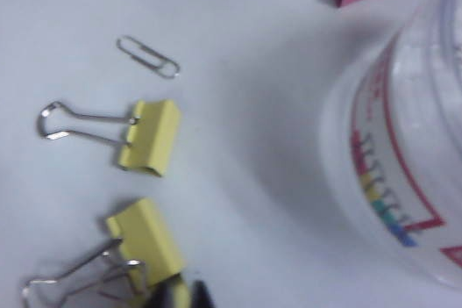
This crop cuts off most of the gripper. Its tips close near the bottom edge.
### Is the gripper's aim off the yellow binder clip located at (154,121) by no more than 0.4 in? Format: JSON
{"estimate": false}

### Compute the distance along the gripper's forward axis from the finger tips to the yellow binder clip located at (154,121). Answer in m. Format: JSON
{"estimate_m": 0.059}

